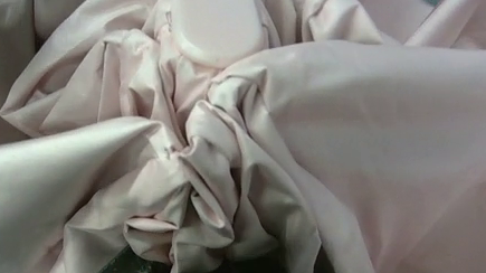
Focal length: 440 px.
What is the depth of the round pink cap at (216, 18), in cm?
10.6
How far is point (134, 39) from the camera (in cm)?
11.4
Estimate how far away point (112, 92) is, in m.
0.117
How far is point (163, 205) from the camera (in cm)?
9.8
